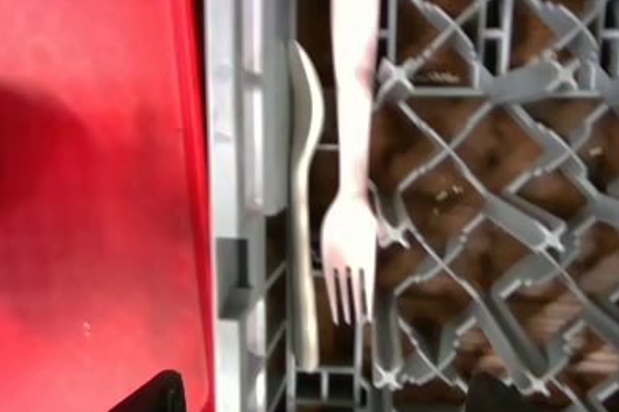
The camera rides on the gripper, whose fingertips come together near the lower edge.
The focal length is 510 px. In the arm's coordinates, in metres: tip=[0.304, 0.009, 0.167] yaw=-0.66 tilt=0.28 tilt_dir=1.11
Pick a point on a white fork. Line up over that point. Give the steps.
White fork: pixel (349, 223)
Going straight down, the gripper lands at: (343, 241)
Offset right in the picture ≈ 0.002 m
Offset up in the picture ≈ 0.008 m
Picture right, in the arm's axes = (cos(yaw), sin(yaw)) = (cos(-0.66), sin(-0.66)) = (0.790, -0.613)
Picture up, in the arm's axes = (-sin(yaw), cos(yaw)) = (0.613, 0.790)
Move = offset right · picture right + offset up · picture up = 0.002 · (0.790, -0.613) + 0.008 · (0.613, 0.790) = (0.006, 0.005) m
Target = tip + move = (0.304, 0.009) + (0.006, 0.005) = (0.310, 0.014) m
Distance to move = √(0.006² + 0.005²) = 0.008 m
Lined up before the move (within 0.02 m)? 0.008 < 0.02, so yes
